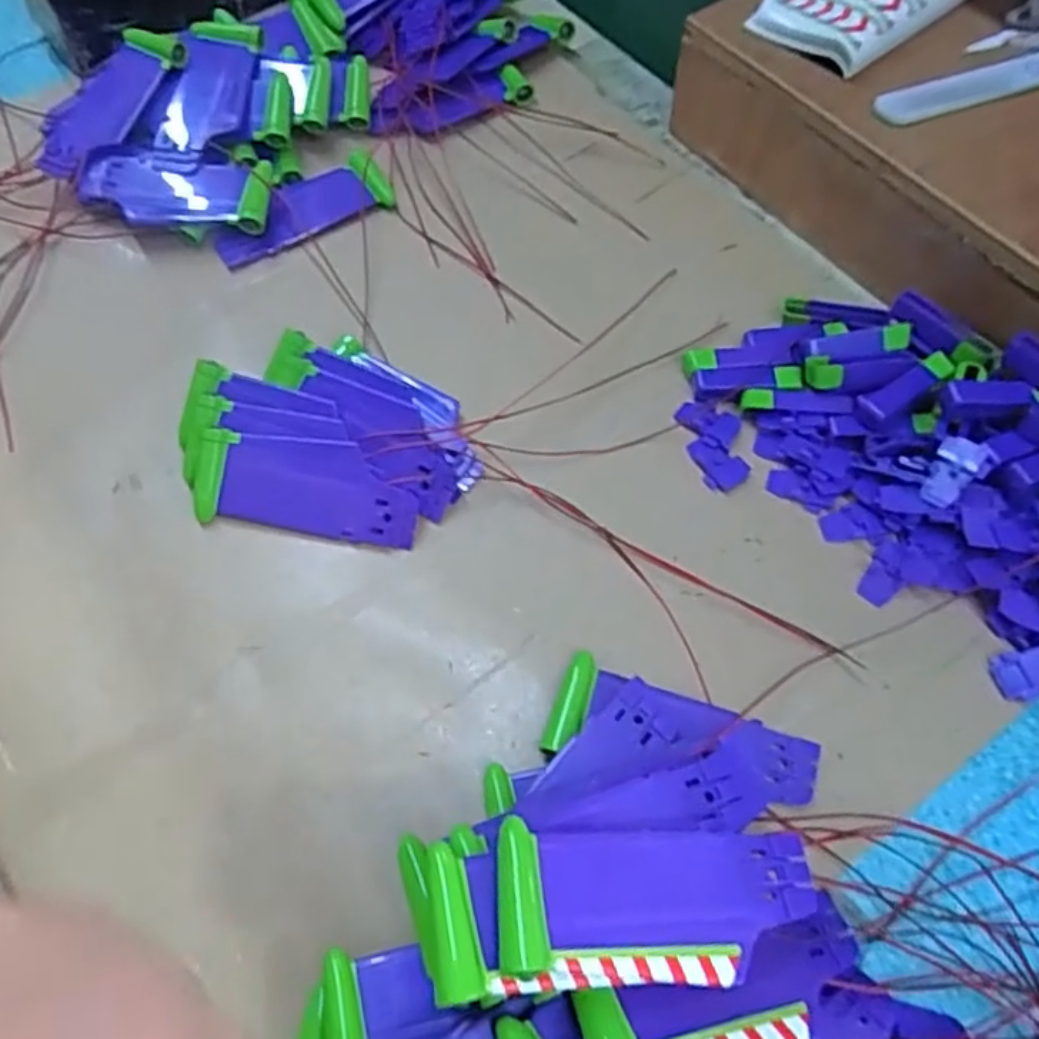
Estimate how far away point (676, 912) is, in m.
0.219
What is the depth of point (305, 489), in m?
0.323
